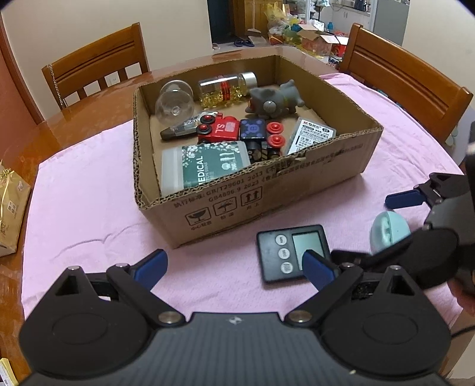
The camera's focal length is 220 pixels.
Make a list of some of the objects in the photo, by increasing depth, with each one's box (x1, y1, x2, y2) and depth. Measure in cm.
1. cardboard box: [133, 47, 383, 247], 18.3 cm
2. white green plastic container: [160, 141, 250, 197], 19.7 cm
3. black digital timer: [257, 225, 330, 283], 19.7 cm
4. red toy: [196, 113, 240, 144], 24.4 cm
5. gray elephant toy: [245, 80, 305, 119], 26.3 cm
6. clear glass jar: [155, 80, 194, 127], 27.3 cm
7. clear glass jar: [199, 72, 257, 109], 30.8 cm
8. wooden chair: [42, 23, 149, 109], 56.8 cm
9. cardboard box: [297, 24, 348, 56], 231.8 cm

